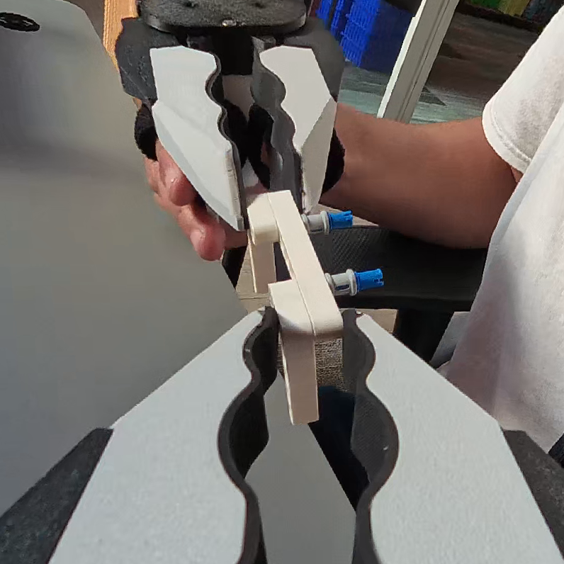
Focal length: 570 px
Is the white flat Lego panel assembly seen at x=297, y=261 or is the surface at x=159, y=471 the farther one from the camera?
the white flat Lego panel assembly seen at x=297, y=261
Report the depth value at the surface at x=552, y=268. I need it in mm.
roughly 295 mm
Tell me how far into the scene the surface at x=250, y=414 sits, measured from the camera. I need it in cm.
roughly 10.0 cm
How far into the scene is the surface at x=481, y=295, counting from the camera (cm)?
roughly 35.7 cm
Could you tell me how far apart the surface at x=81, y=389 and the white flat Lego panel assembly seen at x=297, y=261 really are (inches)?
roughly 4.8 in
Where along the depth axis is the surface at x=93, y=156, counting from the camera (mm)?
roughly 380 mm
